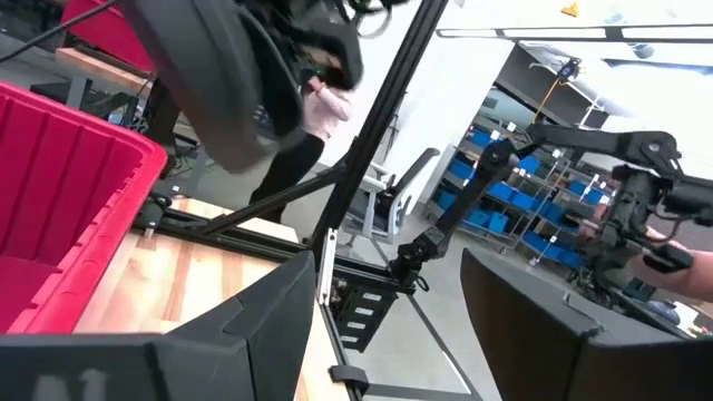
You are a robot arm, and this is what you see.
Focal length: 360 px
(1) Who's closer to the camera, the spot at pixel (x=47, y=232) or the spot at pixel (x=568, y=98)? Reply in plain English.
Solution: It looks like the spot at pixel (x=47, y=232) is nearer.
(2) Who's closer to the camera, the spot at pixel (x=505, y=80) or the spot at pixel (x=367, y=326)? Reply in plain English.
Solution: It looks like the spot at pixel (x=367, y=326) is nearer.
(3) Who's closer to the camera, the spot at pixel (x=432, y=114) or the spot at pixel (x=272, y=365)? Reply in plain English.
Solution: It looks like the spot at pixel (x=272, y=365) is nearer.
